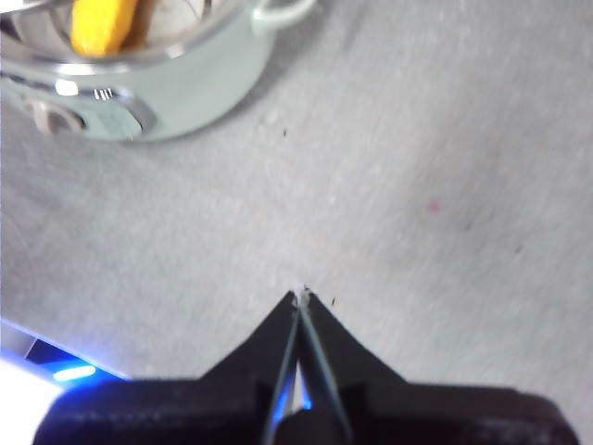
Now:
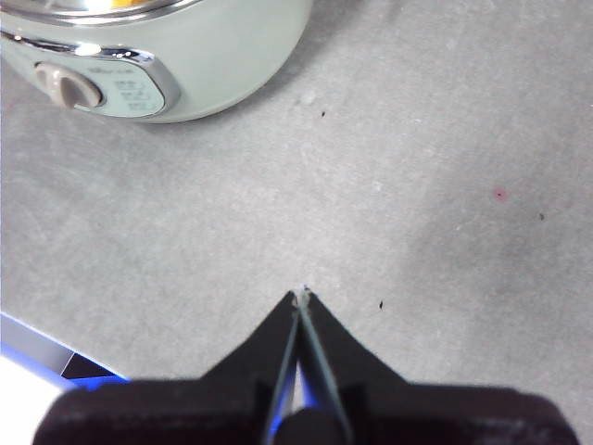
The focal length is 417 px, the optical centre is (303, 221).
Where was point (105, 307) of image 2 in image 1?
[85, 307]
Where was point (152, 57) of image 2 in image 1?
[133, 96]
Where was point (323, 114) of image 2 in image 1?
[285, 133]
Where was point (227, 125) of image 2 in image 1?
[197, 141]
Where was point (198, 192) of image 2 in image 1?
[171, 202]
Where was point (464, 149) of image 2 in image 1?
[406, 168]
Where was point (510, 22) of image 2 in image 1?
[449, 55]
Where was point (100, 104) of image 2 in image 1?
[81, 129]
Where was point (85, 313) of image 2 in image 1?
[66, 313]
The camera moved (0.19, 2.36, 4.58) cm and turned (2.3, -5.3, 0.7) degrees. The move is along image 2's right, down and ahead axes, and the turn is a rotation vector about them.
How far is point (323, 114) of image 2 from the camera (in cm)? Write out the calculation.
Same point in image 1: (285, 133)
Lens distortion: small
With the camera's turn undone = (285, 133) rotated by (-2.3, 5.3, -0.7) degrees = (323, 150)
Disparity in y = 150 − 114 = 36 px
Pixels from centre = 150 − 221 = -71 px
Depth = (focal length × move down − pixels from centre × move ahead) ÷ disparity = (417 × 2.36 − (-71) × 4.58) ÷ 36 = (984.12 − (-325.18)) ÷ 36 = 1309.3 ÷ 36 = 36.4 cm
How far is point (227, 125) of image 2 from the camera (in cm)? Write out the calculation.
Same point in image 1: (197, 141)
Lens distortion: small
With the camera's turn undone = (197, 141) rotated by (-2.3, 5.3, -0.7) degrees = (237, 161)
Disparity in y = 161 − 125 = 36 px
Pixels from centre = 161 − 221 = -60 px
Depth = (focal length × move down − pixels from centre × move ahead) ÷ disparity = (417 × 2.36 − (-60) × 4.58) ÷ 36 = (984.12 − (-274.8)) ÷ 36 = 1258.92 ÷ 36 = 35.0 cm
